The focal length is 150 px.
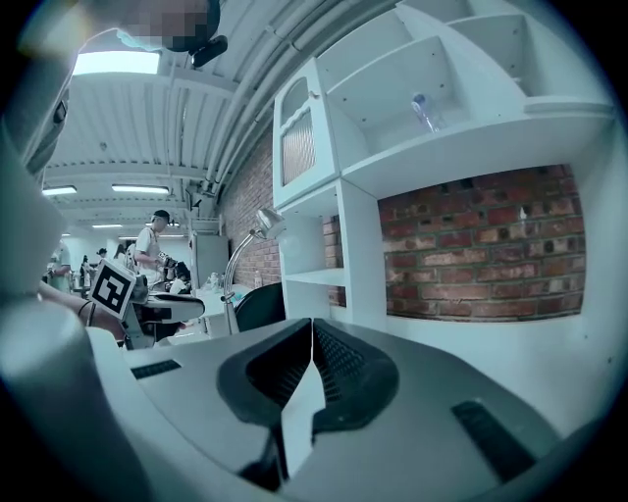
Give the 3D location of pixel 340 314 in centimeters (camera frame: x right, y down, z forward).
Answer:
(11.2, 29.3, 62.4)

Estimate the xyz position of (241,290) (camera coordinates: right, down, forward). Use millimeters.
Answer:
(-787, 455, 1475)

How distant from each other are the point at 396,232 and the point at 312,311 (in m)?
0.454

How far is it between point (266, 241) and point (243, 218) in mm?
708

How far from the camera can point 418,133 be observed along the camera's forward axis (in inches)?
14.49

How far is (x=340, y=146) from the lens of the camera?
13.69 inches

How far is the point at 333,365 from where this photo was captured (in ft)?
0.263

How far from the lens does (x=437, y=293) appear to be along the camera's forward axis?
0.415 metres

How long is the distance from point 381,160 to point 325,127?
0.631ft

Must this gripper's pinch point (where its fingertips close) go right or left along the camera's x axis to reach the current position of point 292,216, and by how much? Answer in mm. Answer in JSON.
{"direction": "left", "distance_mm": 77}

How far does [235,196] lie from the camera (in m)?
2.005

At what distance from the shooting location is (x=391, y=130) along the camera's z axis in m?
0.433

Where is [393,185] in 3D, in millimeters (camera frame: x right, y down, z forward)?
(230, -183, 383)

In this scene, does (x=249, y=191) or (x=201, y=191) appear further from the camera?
(x=201, y=191)

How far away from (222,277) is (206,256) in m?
0.687

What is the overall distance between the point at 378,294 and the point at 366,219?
23.1cm

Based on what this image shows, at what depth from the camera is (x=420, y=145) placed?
0.668 ft

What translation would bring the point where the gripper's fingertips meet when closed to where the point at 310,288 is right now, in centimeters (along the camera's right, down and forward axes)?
(-1.1, 10.8, 47.6)

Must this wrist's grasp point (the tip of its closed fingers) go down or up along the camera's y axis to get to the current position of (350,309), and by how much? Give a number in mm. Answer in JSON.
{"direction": "down", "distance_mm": 86}

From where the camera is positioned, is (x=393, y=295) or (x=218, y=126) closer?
(x=393, y=295)

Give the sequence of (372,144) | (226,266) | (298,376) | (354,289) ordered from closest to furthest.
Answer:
(298,376) < (354,289) < (372,144) < (226,266)

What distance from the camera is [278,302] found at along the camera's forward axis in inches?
21.31

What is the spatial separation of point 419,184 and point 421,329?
46.2 centimetres

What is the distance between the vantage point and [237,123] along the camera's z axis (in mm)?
1234

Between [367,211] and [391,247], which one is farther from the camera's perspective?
[391,247]

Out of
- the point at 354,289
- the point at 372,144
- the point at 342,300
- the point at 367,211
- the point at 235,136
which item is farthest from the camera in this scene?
the point at 235,136

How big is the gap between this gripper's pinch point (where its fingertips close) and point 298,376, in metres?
0.043
